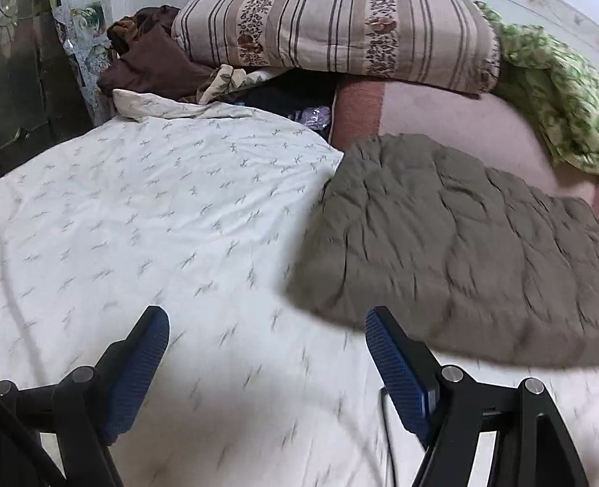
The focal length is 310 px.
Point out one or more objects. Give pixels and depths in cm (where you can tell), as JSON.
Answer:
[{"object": "grey-brown quilted jacket", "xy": [463, 242], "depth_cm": 26.9}, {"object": "striped pillow", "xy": [335, 24], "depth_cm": 52.5}, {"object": "pink cover", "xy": [446, 116], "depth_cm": 57.6}, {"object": "white leaf-print bedsheet", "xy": [129, 212], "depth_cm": 38.6}, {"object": "green patterned blanket", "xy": [574, 105]}]

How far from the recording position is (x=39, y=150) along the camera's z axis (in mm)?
701

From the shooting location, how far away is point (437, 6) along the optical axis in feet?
1.626

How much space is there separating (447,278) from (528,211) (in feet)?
0.708

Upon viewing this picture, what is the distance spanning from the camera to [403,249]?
26.3cm

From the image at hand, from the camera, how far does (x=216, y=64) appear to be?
63.1 centimetres

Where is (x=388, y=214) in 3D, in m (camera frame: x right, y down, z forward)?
(0.086, -0.027, 0.289)

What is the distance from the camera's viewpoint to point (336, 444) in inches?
8.27

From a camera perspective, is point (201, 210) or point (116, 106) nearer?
point (201, 210)

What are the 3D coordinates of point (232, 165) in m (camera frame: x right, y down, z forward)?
(-0.113, -0.133, 0.516)

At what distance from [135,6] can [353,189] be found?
1.096 m

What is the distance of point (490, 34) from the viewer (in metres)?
0.466

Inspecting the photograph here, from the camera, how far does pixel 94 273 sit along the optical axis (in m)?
0.293

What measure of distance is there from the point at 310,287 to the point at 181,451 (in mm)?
176

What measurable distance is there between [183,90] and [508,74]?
0.831 m

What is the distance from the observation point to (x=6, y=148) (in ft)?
1.869

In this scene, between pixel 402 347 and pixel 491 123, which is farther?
pixel 491 123

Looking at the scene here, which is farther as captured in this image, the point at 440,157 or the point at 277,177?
the point at 277,177
